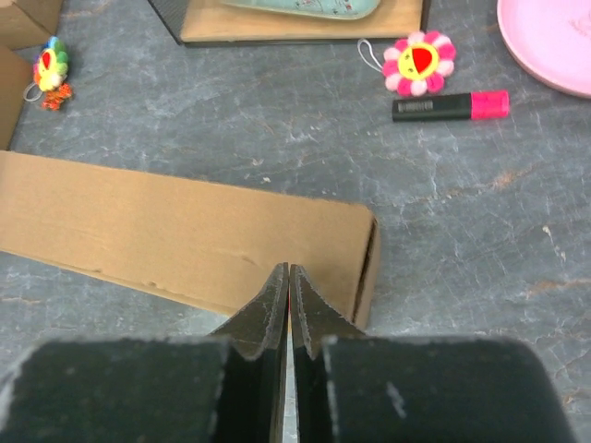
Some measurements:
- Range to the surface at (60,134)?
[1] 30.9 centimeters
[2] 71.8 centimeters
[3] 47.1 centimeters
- 3
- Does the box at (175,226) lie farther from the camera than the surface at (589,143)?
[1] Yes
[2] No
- 2
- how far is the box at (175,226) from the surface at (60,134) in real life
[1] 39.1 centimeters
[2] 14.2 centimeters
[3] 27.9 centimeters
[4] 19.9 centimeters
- 1
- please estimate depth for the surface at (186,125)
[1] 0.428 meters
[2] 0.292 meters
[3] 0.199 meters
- 1
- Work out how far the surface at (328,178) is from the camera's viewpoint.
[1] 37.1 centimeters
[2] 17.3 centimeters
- 1
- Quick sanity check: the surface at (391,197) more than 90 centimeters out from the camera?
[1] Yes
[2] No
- 2
